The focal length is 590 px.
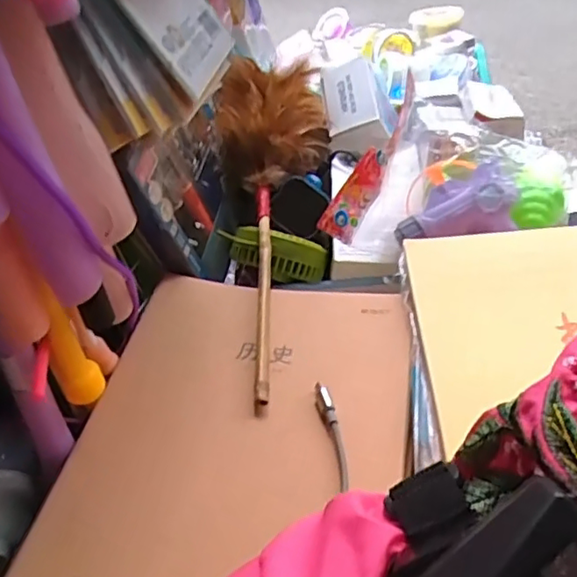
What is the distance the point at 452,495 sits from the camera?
0.183 meters

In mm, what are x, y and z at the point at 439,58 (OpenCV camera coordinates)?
(222, -338, 873)

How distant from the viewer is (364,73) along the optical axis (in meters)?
0.555

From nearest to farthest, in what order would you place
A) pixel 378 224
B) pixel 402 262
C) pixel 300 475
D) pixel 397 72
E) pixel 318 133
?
pixel 300 475
pixel 402 262
pixel 378 224
pixel 318 133
pixel 397 72

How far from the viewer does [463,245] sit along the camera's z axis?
1.379 ft

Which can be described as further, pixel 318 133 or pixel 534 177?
pixel 318 133

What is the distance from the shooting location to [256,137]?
48.9cm

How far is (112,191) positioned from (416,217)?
259 millimetres

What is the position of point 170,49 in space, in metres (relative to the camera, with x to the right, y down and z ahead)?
(-0.063, -0.128, 0.319)

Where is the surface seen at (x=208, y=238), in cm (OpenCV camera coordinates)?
(-6.4, -4.0, 47.8)

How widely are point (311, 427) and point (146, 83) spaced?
0.213m

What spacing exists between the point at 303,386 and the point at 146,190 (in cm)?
16.4

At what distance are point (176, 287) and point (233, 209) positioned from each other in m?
0.106

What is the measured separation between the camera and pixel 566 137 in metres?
1.651

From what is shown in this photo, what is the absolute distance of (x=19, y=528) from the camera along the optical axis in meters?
0.358

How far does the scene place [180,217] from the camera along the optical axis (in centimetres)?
44.0

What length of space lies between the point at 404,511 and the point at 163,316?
0.267m

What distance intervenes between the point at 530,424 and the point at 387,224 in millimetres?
330

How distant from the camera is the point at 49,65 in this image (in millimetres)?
225

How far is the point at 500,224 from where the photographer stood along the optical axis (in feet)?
1.479

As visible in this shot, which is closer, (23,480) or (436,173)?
(23,480)

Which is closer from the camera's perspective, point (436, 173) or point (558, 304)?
point (558, 304)

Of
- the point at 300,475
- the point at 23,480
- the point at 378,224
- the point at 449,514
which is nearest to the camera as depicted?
the point at 449,514
